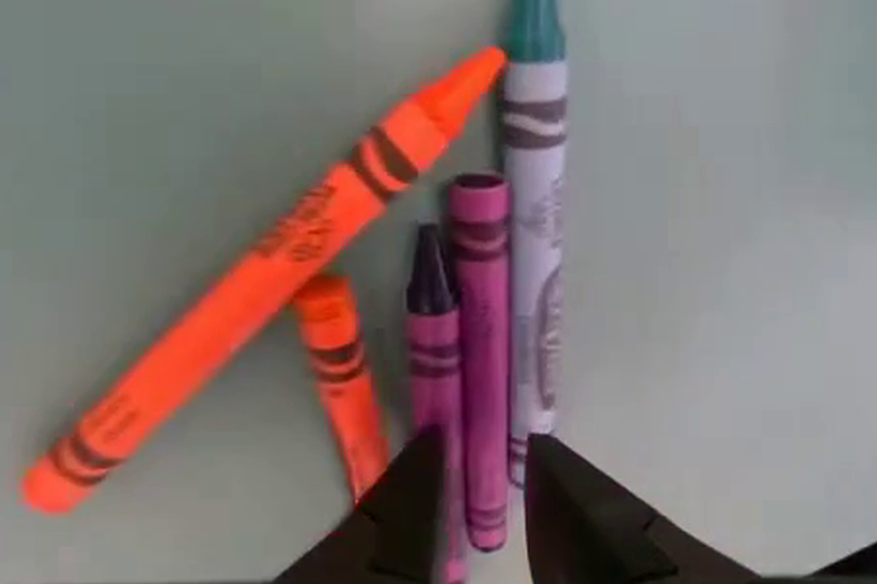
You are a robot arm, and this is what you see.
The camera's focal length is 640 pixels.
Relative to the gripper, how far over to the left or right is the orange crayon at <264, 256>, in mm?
left 34
